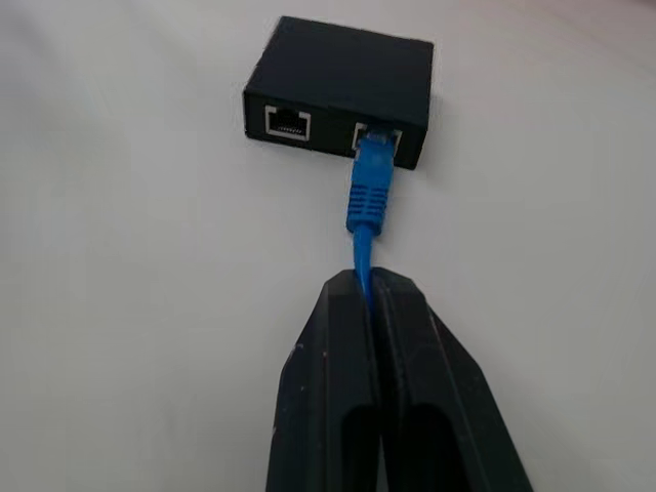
Pixel (412,57) and the box @ (343,86) are 1.0 in apart.
Looking through the camera, the box @ (343,86) is about 5.0 in away.
Comparing how far pixel (289,196) and pixel (148,29) are from the camera, the nearer is pixel (289,196).
Ranking pixel (356,333) and pixel (412,57) by depth, the farther comes out as pixel (412,57).
